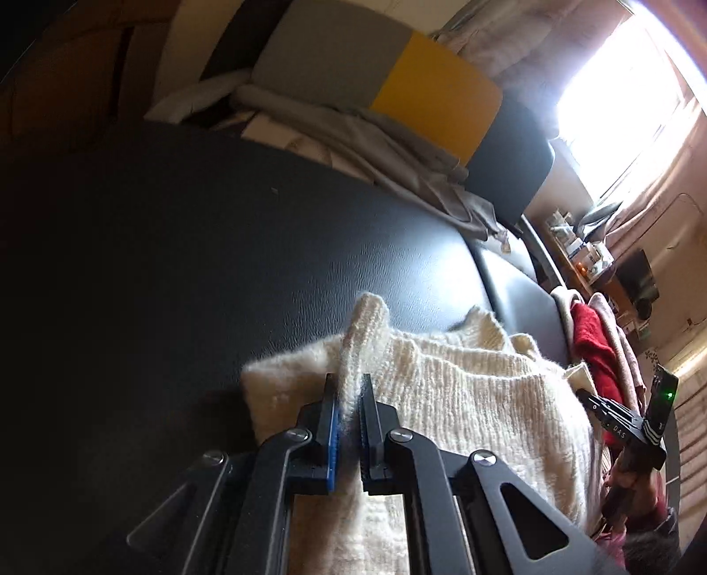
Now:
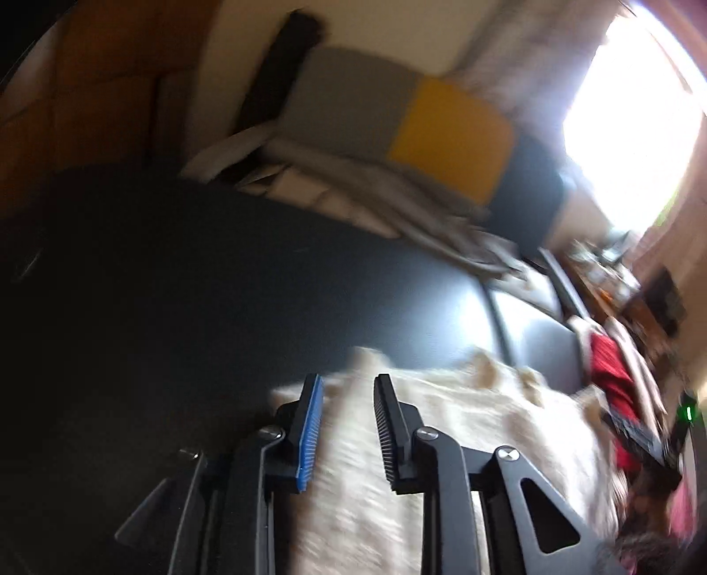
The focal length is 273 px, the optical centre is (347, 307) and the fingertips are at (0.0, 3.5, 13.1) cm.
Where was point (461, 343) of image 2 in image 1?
[453, 302]
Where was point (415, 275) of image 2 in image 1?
[401, 228]
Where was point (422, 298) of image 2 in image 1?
[410, 253]
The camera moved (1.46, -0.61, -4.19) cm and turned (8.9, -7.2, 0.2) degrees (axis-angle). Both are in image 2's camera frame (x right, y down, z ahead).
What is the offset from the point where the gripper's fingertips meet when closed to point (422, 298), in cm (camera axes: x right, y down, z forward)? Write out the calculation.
Same point in image 1: (410, 253)
Lens distortion: small
Corrected for the turn = (410, 253) rotated by (-8.9, 7.2, -0.2) degrees = (446, 295)
Disparity in x = 446 - 422 = 24 px
Pixels from centre = 446 - 347 = 99 px
Depth = (focal length * move right - pixels from centre * move ahead) / disparity = (273 * 1.46 - 99 * (-4.19)) / 24 = (398.58 - (-414.81)) / 24 = 813.39 / 24 = 33.9 cm
Right of the camera ≈ 9.6 cm
Down from the camera ≈ -1.1 cm
Offset = (right, down, depth) - fingertips = (9.6, -1.1, 33.9) - (0.0, 3.5, 13.1) = (9.6, -4.6, 20.8) cm
Between the fingers? no
